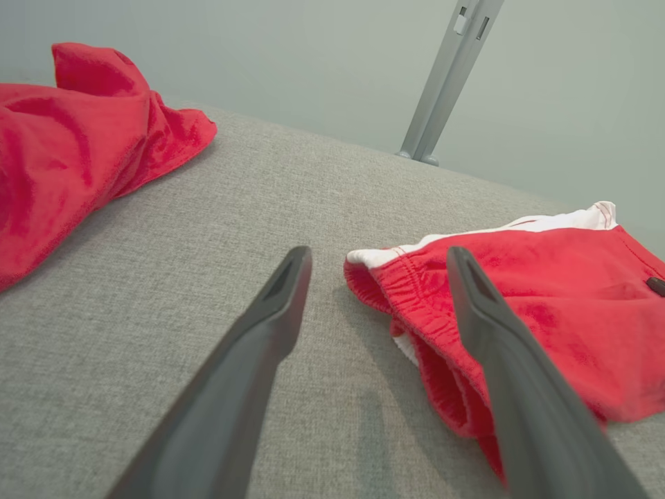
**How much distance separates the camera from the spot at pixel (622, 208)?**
I'd estimate 73.0 centimetres.

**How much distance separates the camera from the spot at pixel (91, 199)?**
I'd estimate 16.5 centimetres.

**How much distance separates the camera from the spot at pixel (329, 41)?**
I'd estimate 54.3 centimetres.

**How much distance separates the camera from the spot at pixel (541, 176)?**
I'd estimate 69.0 centimetres.

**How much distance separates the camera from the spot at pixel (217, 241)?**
I'd estimate 19.0 centimetres.

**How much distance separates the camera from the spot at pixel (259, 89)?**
I'd estimate 60.0 centimetres.

